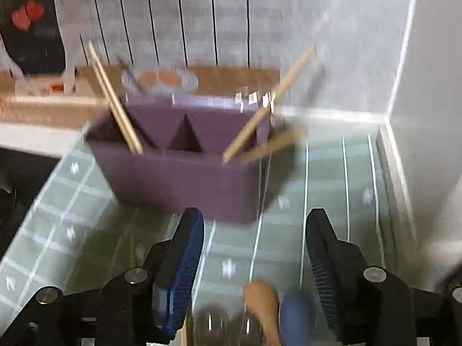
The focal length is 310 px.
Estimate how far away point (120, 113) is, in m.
0.331
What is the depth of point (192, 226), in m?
0.101
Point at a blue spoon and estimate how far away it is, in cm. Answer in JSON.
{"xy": [296, 317], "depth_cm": 23.7}
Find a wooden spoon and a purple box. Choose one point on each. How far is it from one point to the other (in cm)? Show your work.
Wooden spoon: at (260, 297), depth ~ 26.0 cm
Purple box: at (184, 134), depth ~ 33.5 cm
Difference across the image ~ 17.3 cm
Depth difference = 33.5 - 26.0 = 7.5 cm
Straight-line distance = sqrt(difference across the image**2 + depth difference**2) = sqrt(17.3**2 + 7.5**2) = 18.9 cm
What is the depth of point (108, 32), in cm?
36.8
